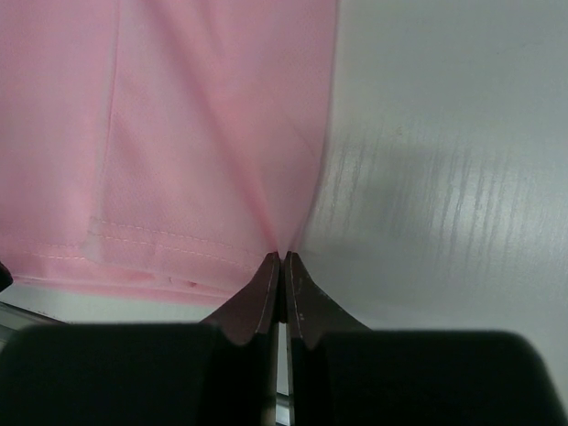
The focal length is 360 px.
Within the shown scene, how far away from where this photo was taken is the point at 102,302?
18.9cm

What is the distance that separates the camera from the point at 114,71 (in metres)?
0.172

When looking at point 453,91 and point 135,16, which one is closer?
point 453,91

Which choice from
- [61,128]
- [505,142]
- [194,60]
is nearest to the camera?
[505,142]

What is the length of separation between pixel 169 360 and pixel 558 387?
15.8cm

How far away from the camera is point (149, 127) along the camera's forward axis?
168 millimetres

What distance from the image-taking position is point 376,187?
0.482 ft

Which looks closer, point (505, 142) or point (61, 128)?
point (505, 142)

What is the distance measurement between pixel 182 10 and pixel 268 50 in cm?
4.5

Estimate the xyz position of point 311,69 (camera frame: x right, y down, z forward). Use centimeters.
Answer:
(1.2, -6.0, 15.0)

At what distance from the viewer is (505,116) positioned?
0.133 metres

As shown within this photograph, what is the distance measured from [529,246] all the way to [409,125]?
2.52 inches

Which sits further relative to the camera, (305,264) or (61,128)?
(61,128)

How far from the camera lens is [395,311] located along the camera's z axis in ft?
0.478

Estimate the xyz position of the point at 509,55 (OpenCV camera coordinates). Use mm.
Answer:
(84, -58, 132)

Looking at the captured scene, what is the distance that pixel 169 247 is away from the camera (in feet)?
0.556

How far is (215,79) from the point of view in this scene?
6.28 inches

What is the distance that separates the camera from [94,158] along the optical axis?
0.179 meters

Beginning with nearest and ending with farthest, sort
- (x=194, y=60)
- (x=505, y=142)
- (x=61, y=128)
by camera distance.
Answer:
(x=505, y=142) < (x=194, y=60) < (x=61, y=128)

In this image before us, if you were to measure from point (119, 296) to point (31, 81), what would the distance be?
12.3 cm

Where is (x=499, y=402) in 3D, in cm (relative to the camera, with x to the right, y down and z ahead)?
(1.8, 1.5, 2.8)

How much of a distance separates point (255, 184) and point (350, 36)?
2.88 inches

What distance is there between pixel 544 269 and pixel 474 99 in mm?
69
